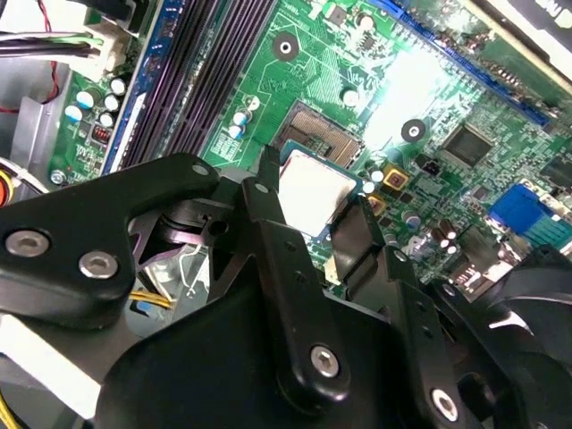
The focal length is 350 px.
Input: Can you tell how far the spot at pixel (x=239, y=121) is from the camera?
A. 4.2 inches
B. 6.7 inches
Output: B.
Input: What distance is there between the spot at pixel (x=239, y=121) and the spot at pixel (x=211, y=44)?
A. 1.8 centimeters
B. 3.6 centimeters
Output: B.
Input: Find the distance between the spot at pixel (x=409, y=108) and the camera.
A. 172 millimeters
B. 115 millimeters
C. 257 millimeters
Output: A.
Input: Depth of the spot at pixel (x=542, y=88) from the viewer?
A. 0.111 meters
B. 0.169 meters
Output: A.
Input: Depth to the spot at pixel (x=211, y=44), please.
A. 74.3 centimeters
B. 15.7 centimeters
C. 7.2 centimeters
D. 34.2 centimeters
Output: B.
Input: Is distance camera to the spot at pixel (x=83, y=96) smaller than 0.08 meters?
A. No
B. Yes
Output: A.
